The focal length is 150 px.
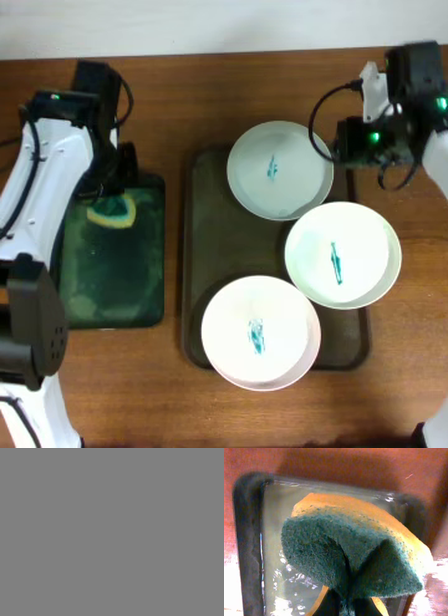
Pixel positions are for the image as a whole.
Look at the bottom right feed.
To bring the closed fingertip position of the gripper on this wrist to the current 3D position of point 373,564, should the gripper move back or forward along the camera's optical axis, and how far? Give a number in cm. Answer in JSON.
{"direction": "back", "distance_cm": 2.4}

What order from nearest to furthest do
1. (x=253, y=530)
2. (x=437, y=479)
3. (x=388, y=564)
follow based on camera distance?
(x=388, y=564) → (x=437, y=479) → (x=253, y=530)

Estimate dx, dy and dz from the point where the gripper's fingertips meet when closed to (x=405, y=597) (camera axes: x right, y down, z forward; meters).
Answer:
(0.094, 0.061, 0.116)

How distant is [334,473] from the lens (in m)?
0.171

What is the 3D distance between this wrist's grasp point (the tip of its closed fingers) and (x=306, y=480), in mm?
128

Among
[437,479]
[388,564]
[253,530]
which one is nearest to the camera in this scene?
[388,564]

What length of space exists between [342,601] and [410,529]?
14.5cm

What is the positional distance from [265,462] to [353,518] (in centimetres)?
15.7

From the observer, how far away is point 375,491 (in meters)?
0.170

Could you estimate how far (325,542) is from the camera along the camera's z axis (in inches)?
2.79

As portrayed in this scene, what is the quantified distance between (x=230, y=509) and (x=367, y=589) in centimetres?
19.8

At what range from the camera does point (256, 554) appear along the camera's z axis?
20.4 centimetres

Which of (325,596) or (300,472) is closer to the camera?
(325,596)

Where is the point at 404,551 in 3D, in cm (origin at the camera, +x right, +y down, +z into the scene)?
(3.0, 0.9, 6.4)

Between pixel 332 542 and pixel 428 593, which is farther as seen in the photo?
pixel 428 593

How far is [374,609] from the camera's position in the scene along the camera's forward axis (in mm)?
61

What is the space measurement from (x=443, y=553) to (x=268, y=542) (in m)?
0.229

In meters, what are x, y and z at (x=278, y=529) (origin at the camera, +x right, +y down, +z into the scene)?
(-0.071, -0.003, 0.195)

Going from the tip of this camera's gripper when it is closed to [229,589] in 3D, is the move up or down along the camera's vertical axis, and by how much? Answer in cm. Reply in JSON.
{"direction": "down", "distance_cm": 5.0}

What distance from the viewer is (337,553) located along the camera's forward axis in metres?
0.073

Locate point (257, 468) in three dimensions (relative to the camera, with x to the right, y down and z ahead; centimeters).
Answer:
(-8.7, -7.2, 17.8)

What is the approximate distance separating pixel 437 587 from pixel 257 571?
250mm

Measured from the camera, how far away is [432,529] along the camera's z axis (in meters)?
0.178

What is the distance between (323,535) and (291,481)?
0.129 metres

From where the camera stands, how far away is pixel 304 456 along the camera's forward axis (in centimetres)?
16.9

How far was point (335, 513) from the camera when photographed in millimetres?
66

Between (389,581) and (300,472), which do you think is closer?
(389,581)
